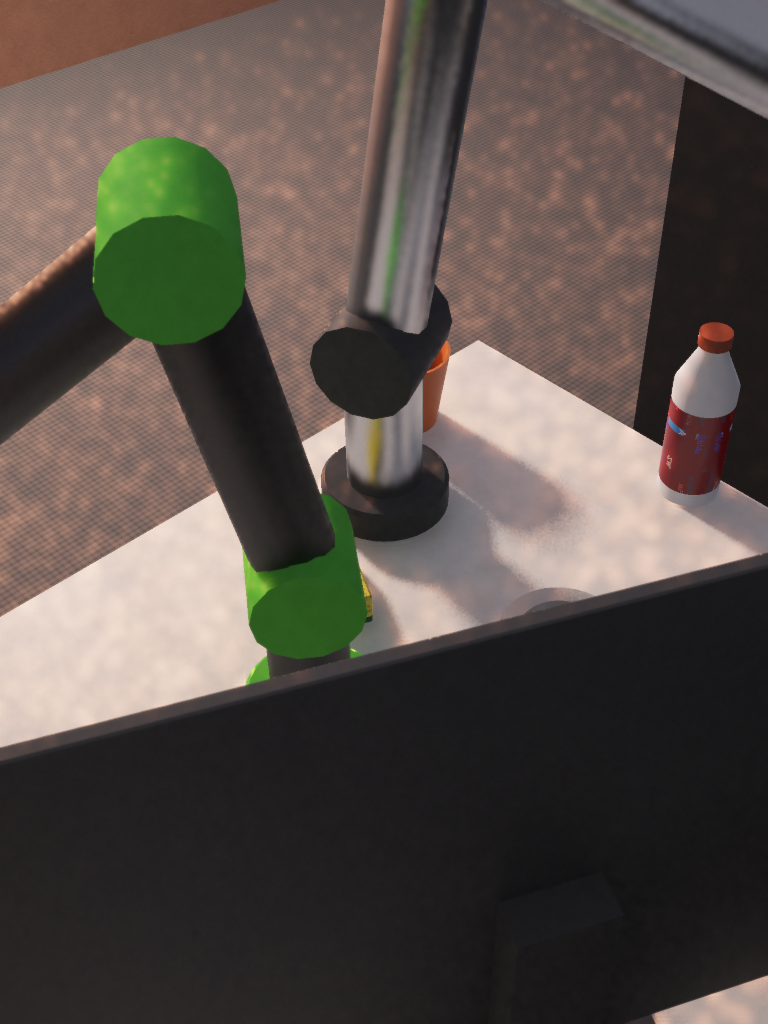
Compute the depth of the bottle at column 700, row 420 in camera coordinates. 117.4 cm
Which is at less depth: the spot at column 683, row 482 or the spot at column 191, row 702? the spot at column 191, row 702
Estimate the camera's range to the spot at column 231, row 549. 121.1 cm
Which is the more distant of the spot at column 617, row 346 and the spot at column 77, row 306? the spot at column 617, row 346
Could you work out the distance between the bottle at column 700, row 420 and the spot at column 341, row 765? 74.9 cm
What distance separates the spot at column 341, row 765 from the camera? 51.6 cm
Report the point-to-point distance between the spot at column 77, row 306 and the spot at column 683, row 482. 67.5 cm
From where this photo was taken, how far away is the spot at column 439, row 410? 136.1 cm
